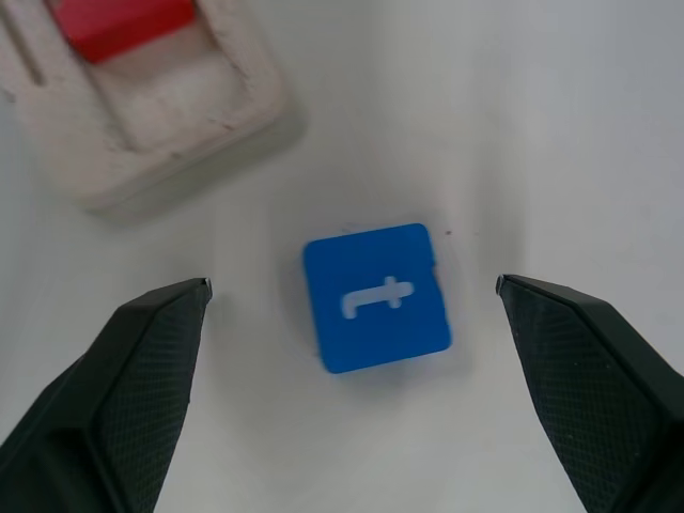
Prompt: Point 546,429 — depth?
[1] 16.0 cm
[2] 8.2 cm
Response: 2

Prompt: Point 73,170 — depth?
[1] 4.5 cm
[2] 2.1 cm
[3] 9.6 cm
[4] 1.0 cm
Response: 3

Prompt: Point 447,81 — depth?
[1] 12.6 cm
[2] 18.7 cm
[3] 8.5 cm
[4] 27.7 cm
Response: 1

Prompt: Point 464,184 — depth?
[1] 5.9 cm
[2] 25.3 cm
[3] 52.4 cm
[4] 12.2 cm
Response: 4

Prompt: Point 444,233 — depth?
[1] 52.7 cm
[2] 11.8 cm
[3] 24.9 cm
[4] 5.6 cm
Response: 2

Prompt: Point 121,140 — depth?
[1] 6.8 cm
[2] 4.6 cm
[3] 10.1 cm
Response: 3

